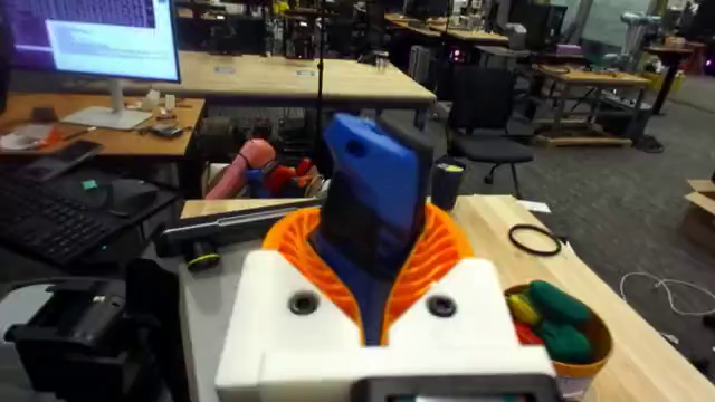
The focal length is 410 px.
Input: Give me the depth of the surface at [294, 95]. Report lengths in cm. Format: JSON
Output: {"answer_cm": 180.0}
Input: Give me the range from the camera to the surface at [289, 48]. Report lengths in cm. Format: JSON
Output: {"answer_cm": 241.5}
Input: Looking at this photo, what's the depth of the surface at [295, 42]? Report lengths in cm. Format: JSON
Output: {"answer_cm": 239.7}
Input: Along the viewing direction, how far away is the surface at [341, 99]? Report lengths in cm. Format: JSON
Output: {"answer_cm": 190.2}
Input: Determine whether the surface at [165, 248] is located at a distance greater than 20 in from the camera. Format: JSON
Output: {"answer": false}
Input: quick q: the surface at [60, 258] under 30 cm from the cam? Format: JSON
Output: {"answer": false}
